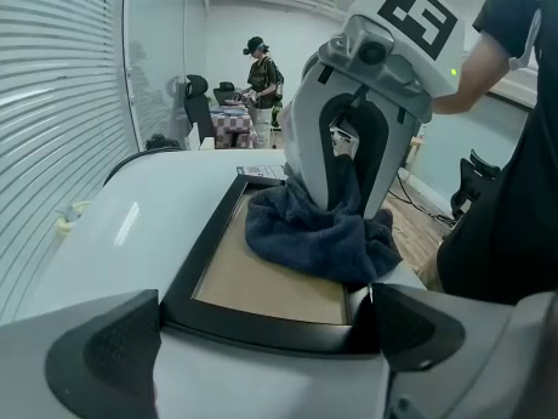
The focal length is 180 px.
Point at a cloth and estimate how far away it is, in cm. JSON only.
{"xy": [332, 244], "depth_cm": 10.3}
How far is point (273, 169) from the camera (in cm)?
25.3
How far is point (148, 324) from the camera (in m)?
0.063
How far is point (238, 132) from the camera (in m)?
1.960
